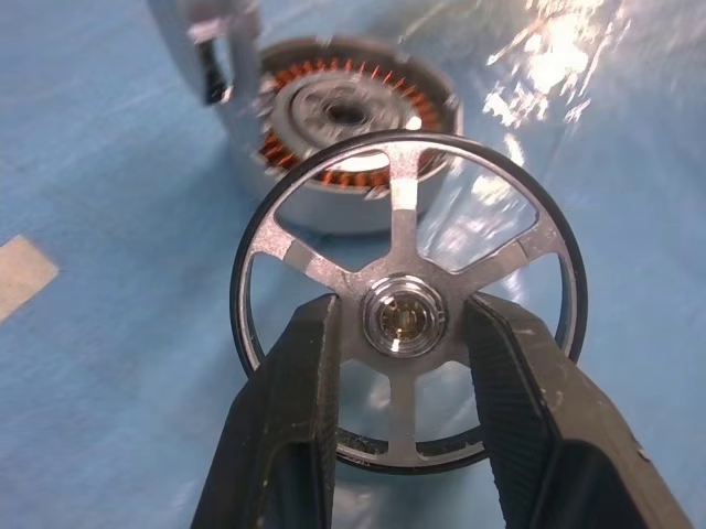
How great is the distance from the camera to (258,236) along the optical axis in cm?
9.8

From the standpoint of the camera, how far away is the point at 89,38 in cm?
22.4

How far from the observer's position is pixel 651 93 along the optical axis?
10.08 inches

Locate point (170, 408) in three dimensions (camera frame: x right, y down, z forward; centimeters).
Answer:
(-5.6, 4.3, 13.3)

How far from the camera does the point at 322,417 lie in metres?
0.06

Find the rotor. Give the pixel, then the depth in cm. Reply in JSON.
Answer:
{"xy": [405, 211], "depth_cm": 9.6}

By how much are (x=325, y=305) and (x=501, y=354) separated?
0.110 feet

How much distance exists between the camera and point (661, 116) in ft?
0.80

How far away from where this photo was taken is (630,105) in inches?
9.75

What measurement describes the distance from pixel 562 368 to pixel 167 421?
0.11 metres

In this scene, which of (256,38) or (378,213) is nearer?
(256,38)

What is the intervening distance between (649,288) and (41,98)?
0.28 meters

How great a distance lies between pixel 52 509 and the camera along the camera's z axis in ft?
0.38

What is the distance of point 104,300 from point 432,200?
131 mm

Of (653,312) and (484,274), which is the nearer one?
(484,274)

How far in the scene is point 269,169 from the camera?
15.1cm

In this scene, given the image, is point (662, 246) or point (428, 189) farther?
point (662, 246)

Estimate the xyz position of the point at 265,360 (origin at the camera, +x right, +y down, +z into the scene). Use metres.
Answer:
(-0.014, 0.015, 0.071)
